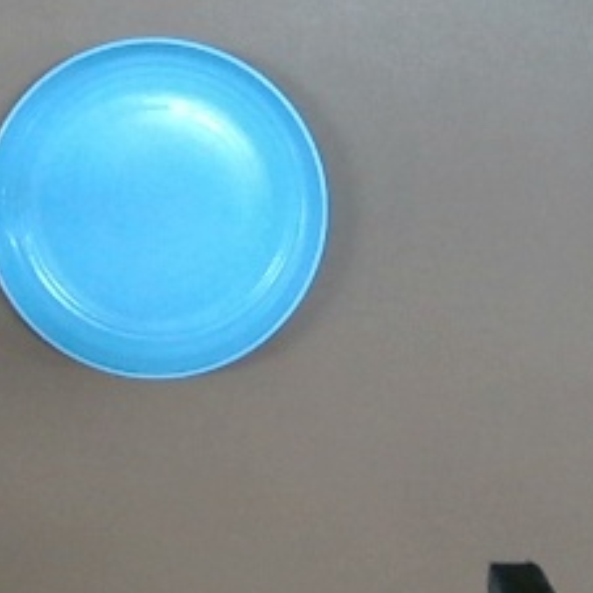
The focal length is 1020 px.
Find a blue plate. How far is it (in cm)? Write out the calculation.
Pixel: (156, 190)
Edges: (154, 40), (154, 376)
Size in the image = 376 - 40 = 336 px
Real size ≈ 19.5 cm
Distance from the camera = focal length · real size / size in the image = 1020 · 19.5 / 336 = 59.2 cm
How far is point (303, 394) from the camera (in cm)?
62.4
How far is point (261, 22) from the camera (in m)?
0.587
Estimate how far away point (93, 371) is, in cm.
61.9
